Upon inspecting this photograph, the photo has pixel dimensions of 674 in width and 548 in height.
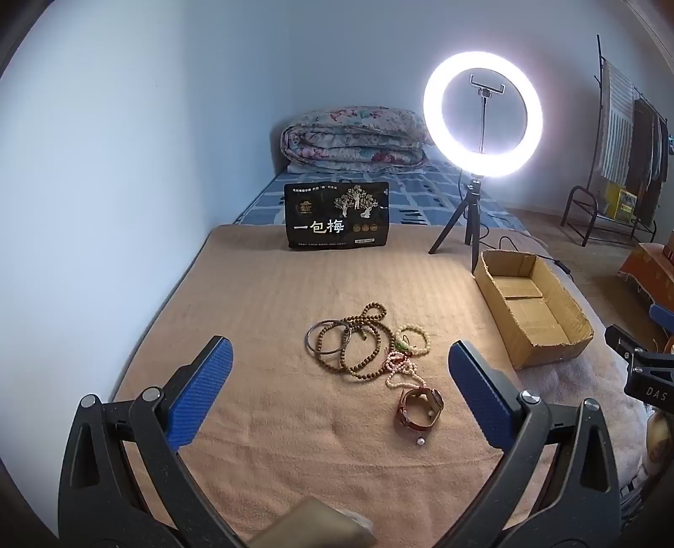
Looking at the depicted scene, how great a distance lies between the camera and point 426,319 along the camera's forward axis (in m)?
0.421

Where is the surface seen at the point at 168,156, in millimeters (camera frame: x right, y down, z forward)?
(-367, -237, 436)

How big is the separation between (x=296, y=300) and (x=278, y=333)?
0.268 ft

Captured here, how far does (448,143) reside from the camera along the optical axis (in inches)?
17.02

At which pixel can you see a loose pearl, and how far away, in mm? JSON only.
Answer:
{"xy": [420, 441], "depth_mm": 248}

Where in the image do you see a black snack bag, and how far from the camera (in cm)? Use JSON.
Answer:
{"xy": [337, 214], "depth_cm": 57.4}

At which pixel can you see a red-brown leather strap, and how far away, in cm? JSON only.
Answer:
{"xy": [421, 406], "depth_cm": 29.2}

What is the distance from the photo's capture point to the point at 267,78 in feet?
3.044

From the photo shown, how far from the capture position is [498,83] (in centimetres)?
33.0

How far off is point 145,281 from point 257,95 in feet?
2.850

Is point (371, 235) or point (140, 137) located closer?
point (140, 137)

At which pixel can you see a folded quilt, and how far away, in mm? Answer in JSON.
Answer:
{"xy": [354, 139], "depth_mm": 1120}

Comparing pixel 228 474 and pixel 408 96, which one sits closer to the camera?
pixel 228 474

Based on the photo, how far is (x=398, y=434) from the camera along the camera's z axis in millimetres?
262

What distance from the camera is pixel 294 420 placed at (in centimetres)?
28.3

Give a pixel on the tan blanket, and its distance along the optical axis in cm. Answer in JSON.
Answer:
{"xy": [260, 443], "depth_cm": 25.3}

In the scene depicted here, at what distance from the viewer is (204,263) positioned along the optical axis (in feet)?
1.830

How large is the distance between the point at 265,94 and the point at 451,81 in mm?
896

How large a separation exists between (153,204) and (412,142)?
110.0 cm

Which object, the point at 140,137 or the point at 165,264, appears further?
the point at 165,264

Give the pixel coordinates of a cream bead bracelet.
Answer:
[416,336]

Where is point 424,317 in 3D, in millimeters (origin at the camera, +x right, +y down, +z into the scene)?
(148, 88, 425)

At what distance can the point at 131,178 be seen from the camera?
339 mm
